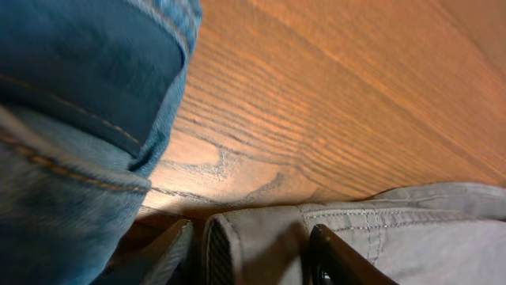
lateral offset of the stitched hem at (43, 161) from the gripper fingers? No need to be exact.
6 cm to the left.
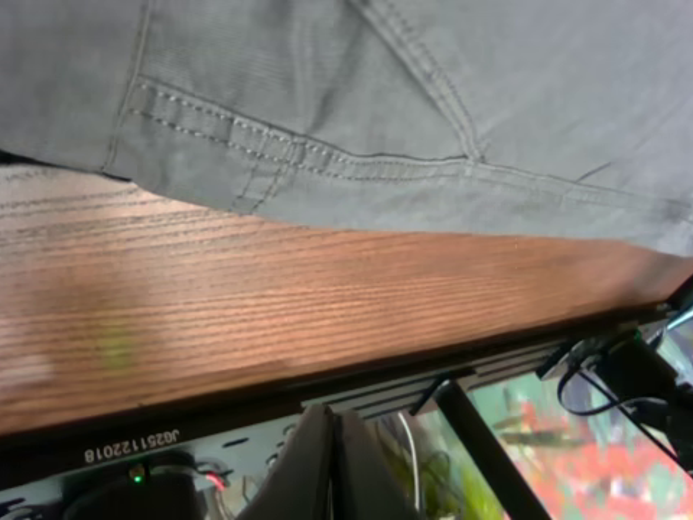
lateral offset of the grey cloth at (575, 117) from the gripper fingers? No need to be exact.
12 cm to the right.
